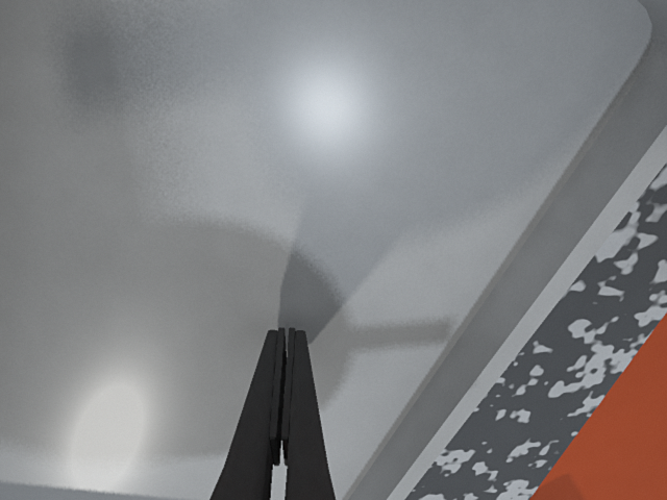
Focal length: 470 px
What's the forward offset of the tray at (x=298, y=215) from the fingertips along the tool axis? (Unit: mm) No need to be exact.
approximately 14 millimeters
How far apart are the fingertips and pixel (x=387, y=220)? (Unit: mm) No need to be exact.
approximately 43 millimeters
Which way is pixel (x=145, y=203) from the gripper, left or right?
left
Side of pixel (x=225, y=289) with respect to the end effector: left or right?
left
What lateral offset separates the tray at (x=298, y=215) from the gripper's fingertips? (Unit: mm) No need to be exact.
right 4 millimeters
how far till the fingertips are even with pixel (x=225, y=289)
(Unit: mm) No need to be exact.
approximately 7 millimeters
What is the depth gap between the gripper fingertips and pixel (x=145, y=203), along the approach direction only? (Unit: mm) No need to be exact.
approximately 11 millimeters
